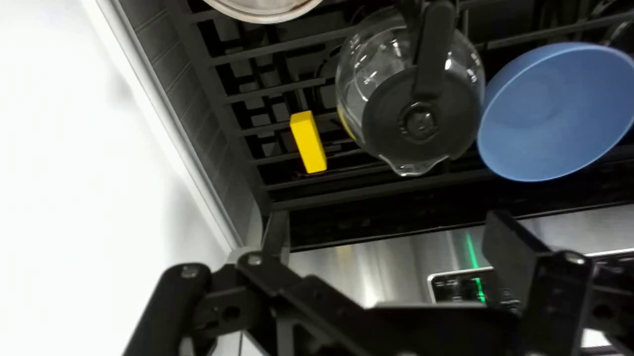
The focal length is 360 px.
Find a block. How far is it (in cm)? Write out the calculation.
Position in the image: (308, 142)
Opposite edges: (298, 112), (318, 172)
Apparent span = sqrt((318 - 298)**2 + (172 - 112)**2) = 63 px
Actual span ~ 8.6 cm
Distance = focal length * actual span / apparent span = 360 * 8.6 / 63 = 49.1 cm
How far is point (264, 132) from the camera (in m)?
0.51
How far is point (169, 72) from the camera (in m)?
0.55
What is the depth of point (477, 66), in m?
0.33
